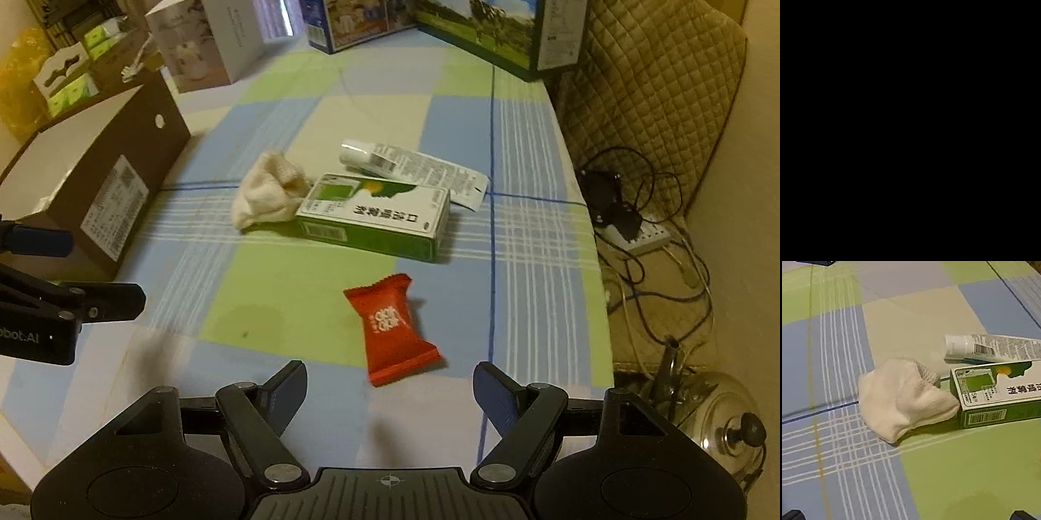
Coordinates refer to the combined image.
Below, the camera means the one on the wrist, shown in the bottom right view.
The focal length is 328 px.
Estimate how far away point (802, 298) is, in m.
0.442
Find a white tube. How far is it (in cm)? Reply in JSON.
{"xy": [993, 347], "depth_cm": 34.0}
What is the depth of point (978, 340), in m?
0.334
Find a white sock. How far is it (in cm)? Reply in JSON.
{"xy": [906, 400], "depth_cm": 27.2}
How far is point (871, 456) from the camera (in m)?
0.293
